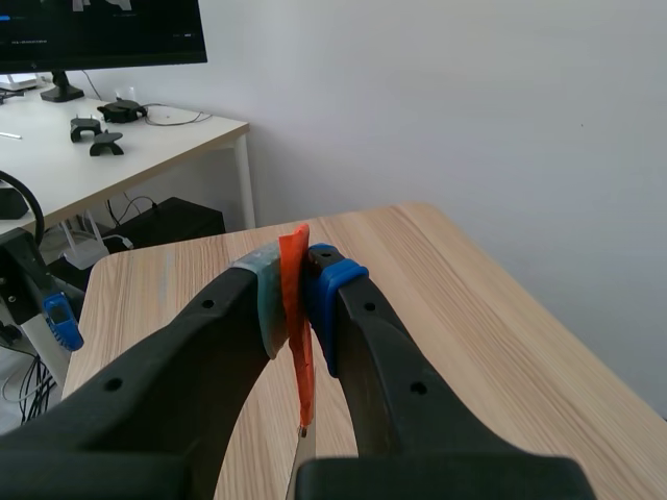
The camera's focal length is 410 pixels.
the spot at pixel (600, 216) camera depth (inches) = 32.3
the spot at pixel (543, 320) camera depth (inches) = 21.5
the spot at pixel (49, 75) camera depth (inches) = 53.4
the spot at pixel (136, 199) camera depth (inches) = 49.6
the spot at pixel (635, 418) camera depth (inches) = 17.0
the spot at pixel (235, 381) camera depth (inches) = 3.7
